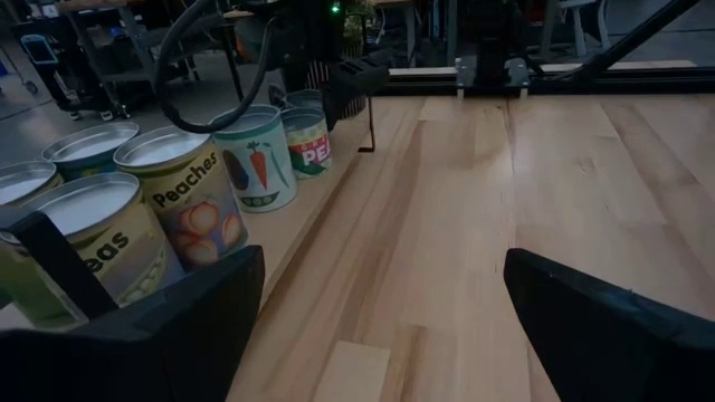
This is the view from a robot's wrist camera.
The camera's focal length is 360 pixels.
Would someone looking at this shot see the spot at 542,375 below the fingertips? yes
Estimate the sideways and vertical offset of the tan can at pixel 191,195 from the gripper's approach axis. left: 12.4 cm; down: 2.2 cm
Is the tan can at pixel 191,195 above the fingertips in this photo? yes
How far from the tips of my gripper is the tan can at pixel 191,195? 18.4 cm
